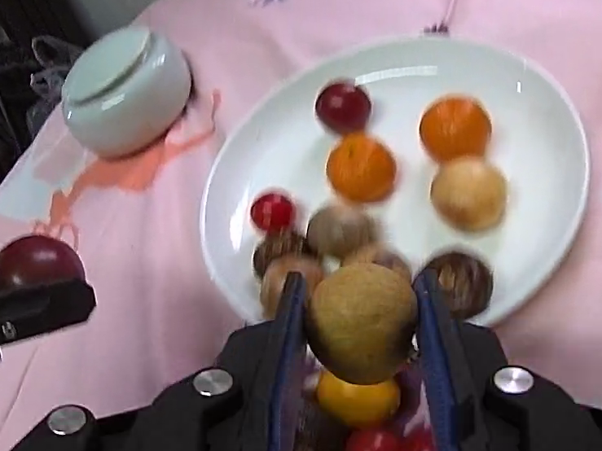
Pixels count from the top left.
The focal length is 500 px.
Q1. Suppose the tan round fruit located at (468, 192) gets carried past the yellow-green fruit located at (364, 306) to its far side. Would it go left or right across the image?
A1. left

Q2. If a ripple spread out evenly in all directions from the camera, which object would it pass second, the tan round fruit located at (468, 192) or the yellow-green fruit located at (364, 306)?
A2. the tan round fruit

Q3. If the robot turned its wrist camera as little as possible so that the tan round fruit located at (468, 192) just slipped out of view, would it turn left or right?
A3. left

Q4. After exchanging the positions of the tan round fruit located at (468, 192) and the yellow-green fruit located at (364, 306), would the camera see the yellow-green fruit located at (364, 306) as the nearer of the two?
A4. no

